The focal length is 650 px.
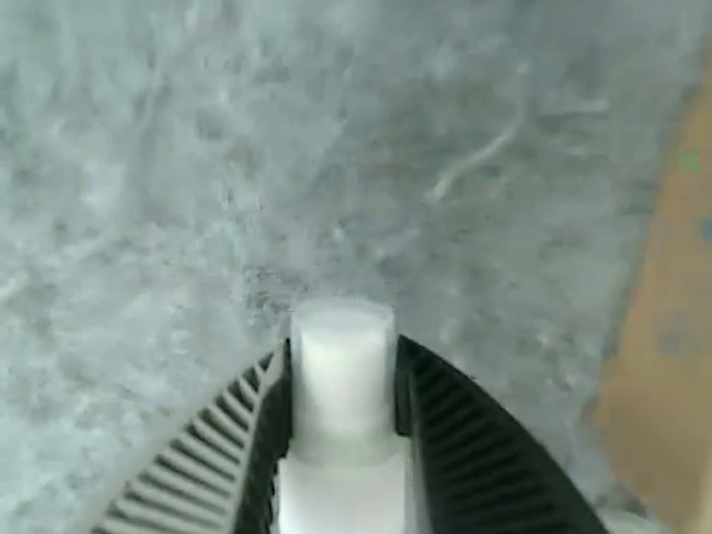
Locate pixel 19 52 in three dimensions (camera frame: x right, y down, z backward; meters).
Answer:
(-0.072, -0.046, -0.145)

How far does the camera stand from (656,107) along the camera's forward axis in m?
0.15

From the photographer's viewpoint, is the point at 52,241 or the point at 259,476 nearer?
the point at 259,476

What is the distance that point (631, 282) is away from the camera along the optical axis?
0.511 ft

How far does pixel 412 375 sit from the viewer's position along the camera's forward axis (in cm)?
12.2

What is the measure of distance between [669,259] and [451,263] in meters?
0.05

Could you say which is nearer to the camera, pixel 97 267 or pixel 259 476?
pixel 259 476

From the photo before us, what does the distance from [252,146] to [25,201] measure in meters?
0.05

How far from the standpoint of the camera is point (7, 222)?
15.2cm

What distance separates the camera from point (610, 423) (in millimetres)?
156

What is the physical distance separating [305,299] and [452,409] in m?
0.06

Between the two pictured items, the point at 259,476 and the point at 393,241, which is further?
the point at 393,241

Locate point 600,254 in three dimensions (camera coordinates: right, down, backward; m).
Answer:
(0.059, -0.003, -0.156)

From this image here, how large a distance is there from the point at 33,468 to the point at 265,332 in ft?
0.23

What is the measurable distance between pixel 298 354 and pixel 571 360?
75 millimetres

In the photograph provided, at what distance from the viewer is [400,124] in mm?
148

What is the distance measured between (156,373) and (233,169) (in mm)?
53

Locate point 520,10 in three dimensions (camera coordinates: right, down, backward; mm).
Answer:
(36, -56, -144)

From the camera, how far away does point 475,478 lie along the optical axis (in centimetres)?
9.5

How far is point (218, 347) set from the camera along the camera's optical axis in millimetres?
159

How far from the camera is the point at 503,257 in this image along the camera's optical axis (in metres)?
0.16
